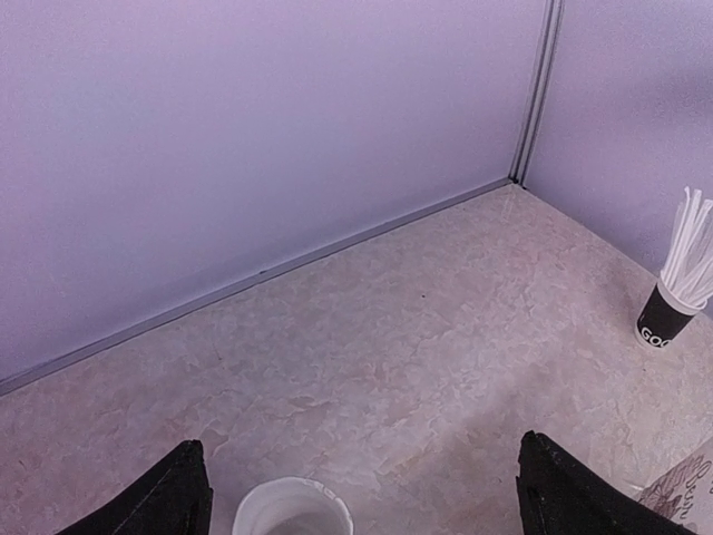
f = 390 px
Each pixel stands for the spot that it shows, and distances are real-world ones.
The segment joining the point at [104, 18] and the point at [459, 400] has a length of 56.0 cm.
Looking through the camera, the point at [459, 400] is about 42.7 cm away.
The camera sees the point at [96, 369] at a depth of 41.9 cm.
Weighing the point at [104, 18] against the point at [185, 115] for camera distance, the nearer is the point at [104, 18].
